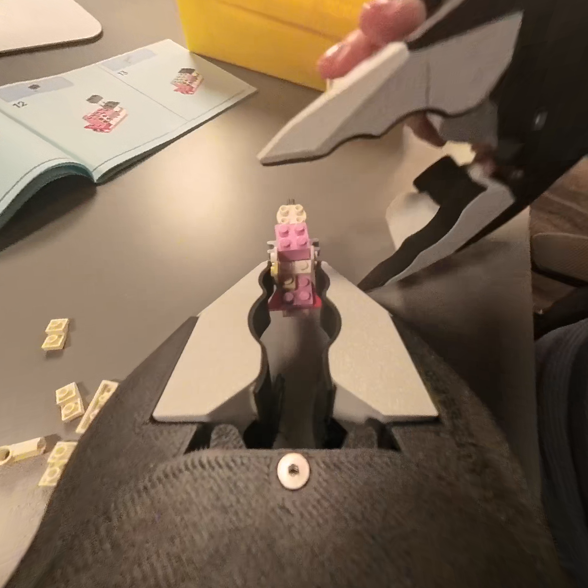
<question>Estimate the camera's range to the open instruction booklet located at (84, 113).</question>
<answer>22.2 centimeters.</answer>
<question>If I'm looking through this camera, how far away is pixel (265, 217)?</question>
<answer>21.1 centimeters.</answer>
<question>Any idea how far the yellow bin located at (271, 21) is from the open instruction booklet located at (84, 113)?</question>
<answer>19.5 centimeters.</answer>
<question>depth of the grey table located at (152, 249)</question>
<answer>18.1 centimeters.</answer>
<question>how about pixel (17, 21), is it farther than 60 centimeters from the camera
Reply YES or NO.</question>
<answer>NO.</answer>
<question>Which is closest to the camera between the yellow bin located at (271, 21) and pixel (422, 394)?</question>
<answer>Pixel (422, 394).</answer>
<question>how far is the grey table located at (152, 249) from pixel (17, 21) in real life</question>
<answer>30.6 centimeters.</answer>
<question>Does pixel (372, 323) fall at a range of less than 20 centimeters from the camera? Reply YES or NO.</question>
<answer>YES.</answer>
